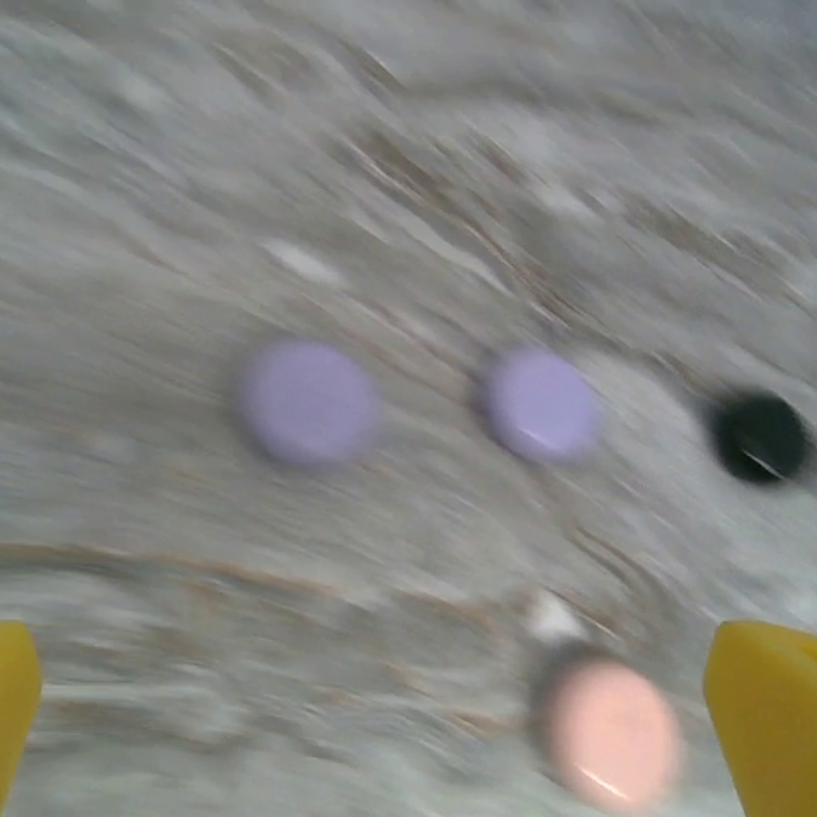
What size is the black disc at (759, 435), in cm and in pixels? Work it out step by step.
Actual size ~ 4.4 cm
Edges: (745, 392), (775, 482)
Size in the image = sqrt((775 - 745)**2 + (482 - 392)**2) = 95 px
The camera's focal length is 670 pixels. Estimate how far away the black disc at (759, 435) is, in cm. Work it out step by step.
Distance from the camera = focal length * actual size / size in the image = 670 * 4.4 / 95 = 31.0 cm
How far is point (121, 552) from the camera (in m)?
0.222
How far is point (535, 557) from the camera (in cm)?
26.8
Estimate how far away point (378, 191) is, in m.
0.322
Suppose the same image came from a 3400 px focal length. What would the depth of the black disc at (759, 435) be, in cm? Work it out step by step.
Distance from the camera = focal length * actual size / size in the image = 3400 * 4.4 / 95 = 157.5 cm
